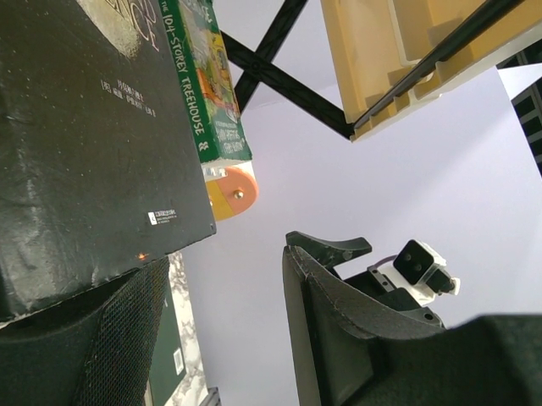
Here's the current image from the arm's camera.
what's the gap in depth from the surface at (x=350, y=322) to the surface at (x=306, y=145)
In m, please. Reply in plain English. The depth gap between the surface at (x=350, y=322) and the farther surface at (x=306, y=145) is 0.981 m.
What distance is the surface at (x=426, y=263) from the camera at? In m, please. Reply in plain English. In camera coordinates, the surface at (x=426, y=263) has a depth of 0.413 m.
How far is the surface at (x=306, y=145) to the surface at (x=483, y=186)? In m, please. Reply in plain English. A straight line from the surface at (x=306, y=145) to the surface at (x=483, y=186) would be 0.458 m long.
